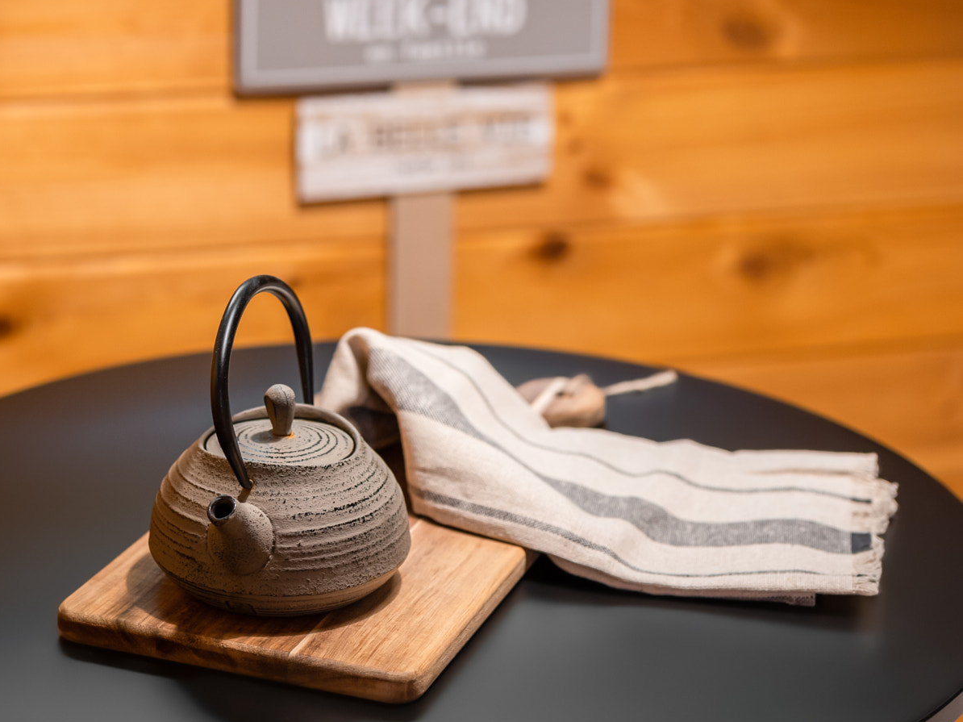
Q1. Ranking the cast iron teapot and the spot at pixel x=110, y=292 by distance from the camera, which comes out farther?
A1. The spot at pixel x=110, y=292.

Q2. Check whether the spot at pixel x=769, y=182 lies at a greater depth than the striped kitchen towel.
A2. Yep.

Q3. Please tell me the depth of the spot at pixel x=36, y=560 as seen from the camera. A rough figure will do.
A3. About 5 ft.

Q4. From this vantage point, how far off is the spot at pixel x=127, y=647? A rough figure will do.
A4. About 4 ft.

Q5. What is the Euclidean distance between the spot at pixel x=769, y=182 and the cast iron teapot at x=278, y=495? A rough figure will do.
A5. About 3 ft.

